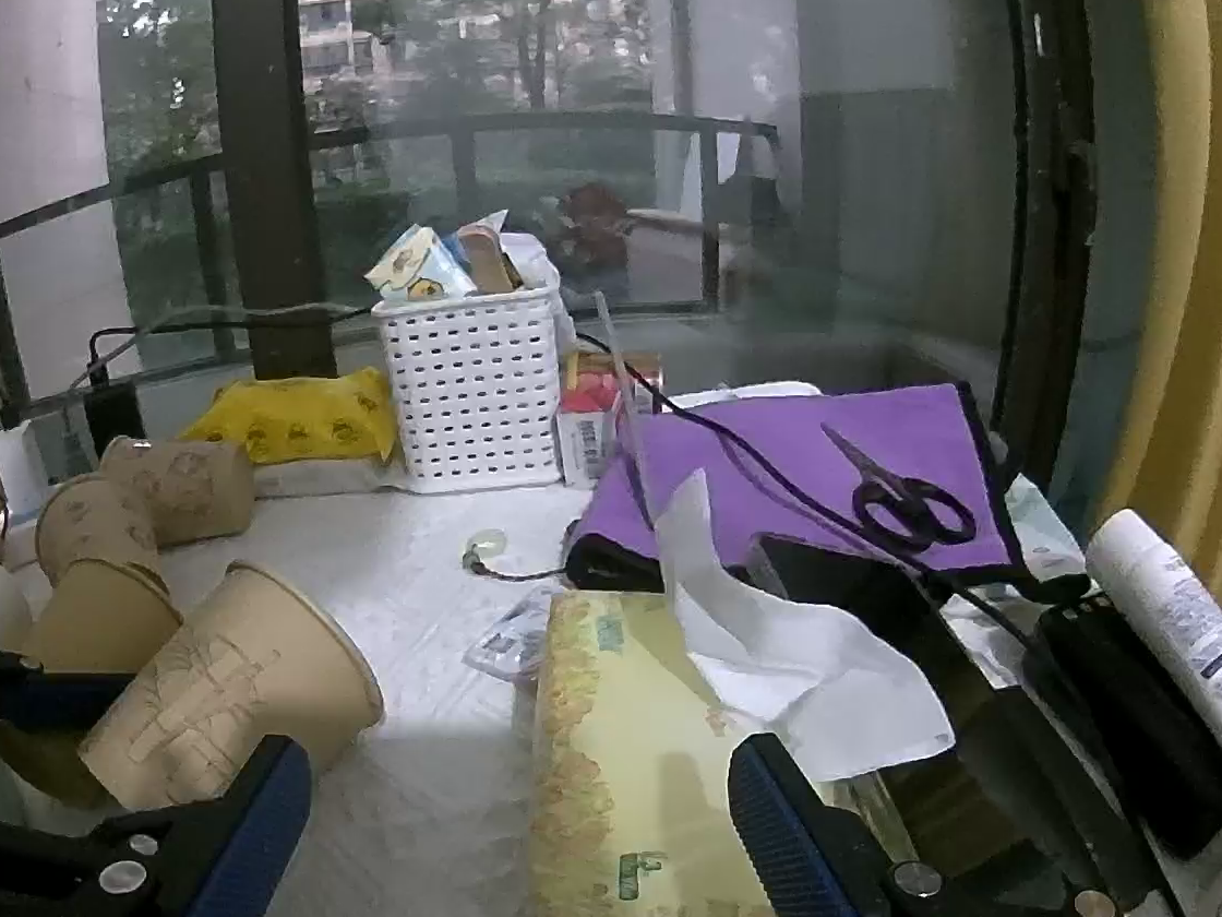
- How wide is the white basket at (476,360) where the fingers would close on it? Tell me briefly.
- About 9.3 centimeters, judging by the image.
- Estimate the distance that separates the yellow tissue box at (283,419) and the white basket at (476,360). Tell me briefly.
- Around 12.5 centimeters, point to point.
